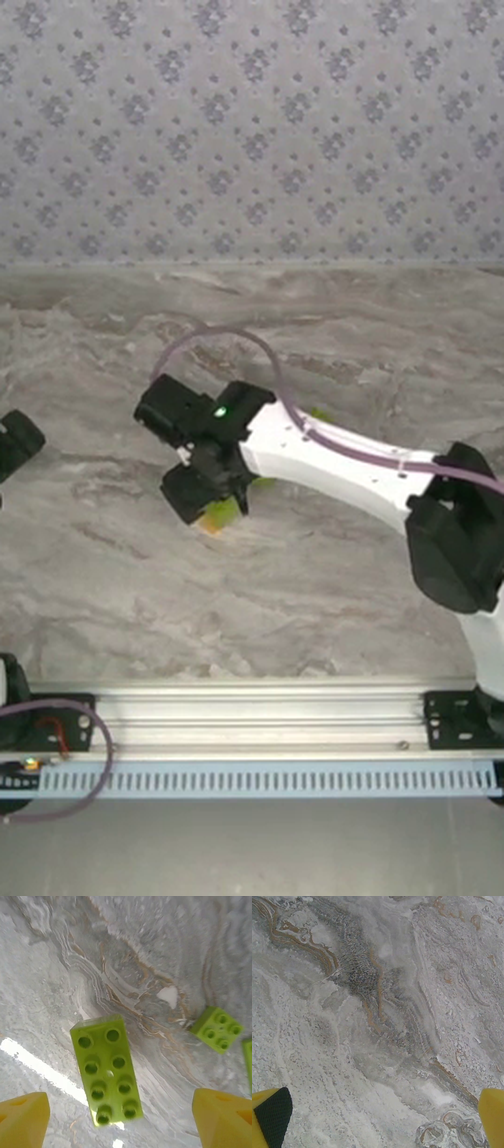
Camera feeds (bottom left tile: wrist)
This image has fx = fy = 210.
Which sits nearest the claw tips: the long green brick at (x=106, y=1069) or the square green brick at (x=216, y=1028)?
(A) the long green brick (B) the square green brick
Answer: (A) the long green brick
